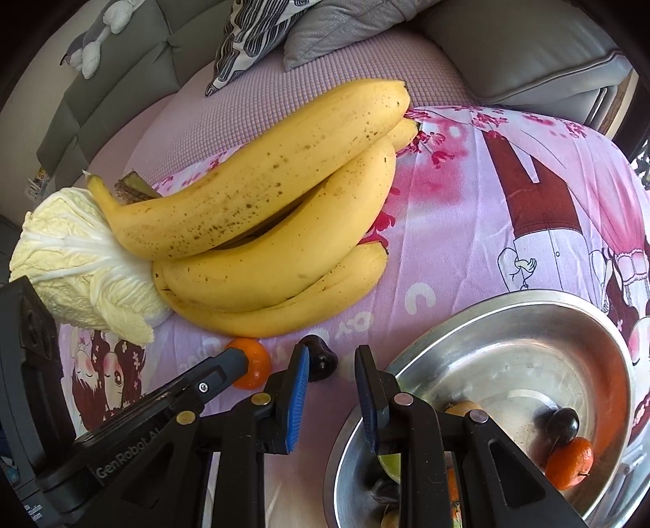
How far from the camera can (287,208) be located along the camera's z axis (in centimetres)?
13.1

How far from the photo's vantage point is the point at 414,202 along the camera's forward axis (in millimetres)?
172

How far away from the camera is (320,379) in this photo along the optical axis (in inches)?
5.78

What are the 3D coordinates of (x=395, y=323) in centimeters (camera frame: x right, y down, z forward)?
(4.1, 2.4, 15.2)

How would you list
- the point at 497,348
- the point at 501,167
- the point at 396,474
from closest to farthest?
the point at 396,474
the point at 497,348
the point at 501,167

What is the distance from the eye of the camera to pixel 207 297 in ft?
0.431

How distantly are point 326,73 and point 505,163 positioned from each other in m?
0.248

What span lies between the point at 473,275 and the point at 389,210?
3.02 inches

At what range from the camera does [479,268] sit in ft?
0.479

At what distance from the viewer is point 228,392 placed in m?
0.172

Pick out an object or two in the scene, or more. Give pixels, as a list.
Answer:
- bowl (609, 358)
- plush toy (97, 36)
- grey sofa (528, 53)
- grey cushion (345, 29)
- patterned cushion (248, 36)

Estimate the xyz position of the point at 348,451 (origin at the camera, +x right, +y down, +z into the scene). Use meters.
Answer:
(0.010, 0.090, 0.115)

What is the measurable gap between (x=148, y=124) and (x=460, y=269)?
30.04 inches

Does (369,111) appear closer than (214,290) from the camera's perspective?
Yes

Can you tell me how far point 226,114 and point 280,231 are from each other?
30.3 cm

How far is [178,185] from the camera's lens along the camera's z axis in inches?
10.45

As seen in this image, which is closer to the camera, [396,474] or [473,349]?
[396,474]

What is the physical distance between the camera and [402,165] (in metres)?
0.184
